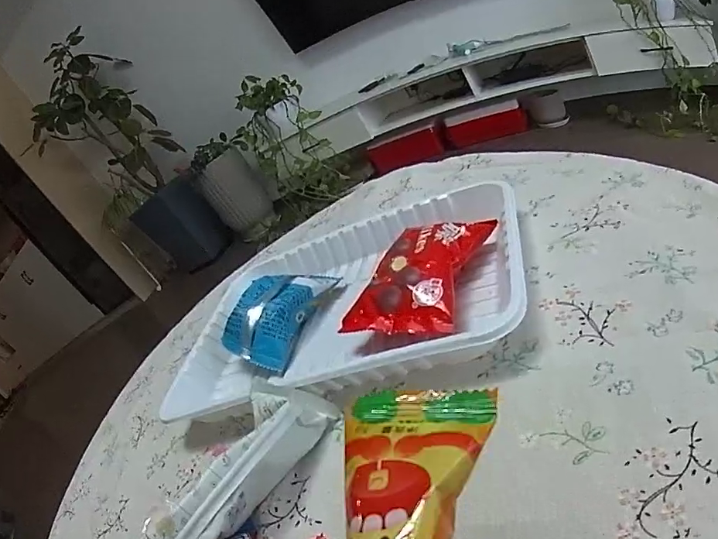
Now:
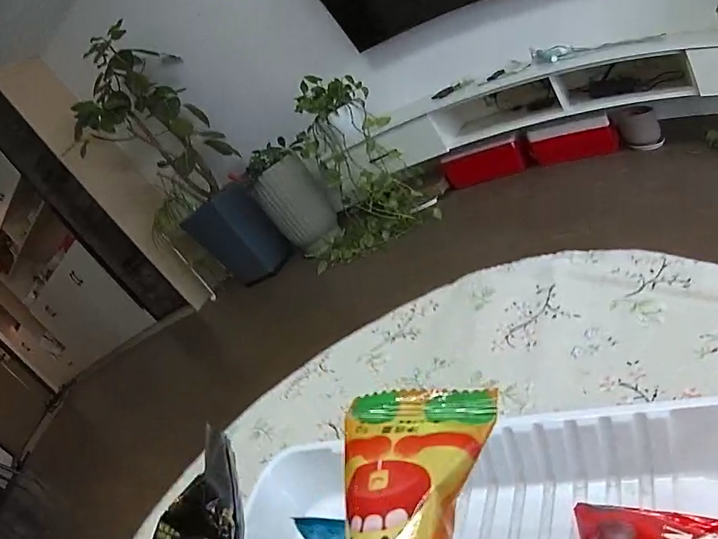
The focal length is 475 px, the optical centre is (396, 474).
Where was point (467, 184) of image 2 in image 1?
[391, 167]
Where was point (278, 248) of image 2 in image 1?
[220, 236]
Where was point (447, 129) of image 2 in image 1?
[372, 119]
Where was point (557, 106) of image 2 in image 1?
[470, 93]
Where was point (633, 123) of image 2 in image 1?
[540, 104]
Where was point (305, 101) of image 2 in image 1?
[245, 98]
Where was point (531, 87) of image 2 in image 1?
[448, 78]
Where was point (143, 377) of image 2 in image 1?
[94, 366]
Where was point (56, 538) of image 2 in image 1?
[19, 523]
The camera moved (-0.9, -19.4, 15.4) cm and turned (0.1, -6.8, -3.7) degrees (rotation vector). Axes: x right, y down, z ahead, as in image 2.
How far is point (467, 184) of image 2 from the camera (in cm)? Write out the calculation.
In image 1: (391, 167)
Lens distortion: too large to triangulate
Depth by eye: about 169.6 cm
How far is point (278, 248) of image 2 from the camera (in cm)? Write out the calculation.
In image 1: (220, 236)
Lens distortion: too large to triangulate
Depth by eye: about 220.9 cm
